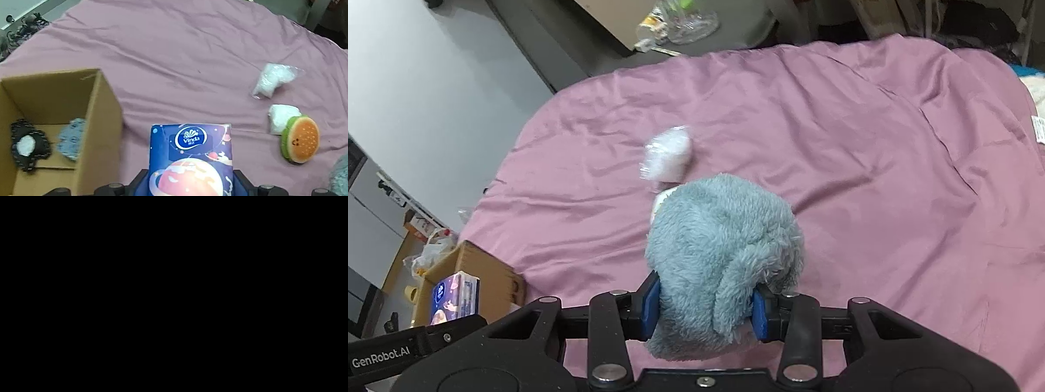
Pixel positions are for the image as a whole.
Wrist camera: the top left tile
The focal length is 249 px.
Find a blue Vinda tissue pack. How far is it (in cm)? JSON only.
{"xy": [191, 180], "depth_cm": 12.9}
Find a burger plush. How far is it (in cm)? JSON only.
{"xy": [301, 139], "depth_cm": 28.2}
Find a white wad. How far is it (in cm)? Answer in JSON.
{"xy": [281, 116], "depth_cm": 31.3}
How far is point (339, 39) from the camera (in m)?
0.840
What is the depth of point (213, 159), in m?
0.137
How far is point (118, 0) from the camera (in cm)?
50.4
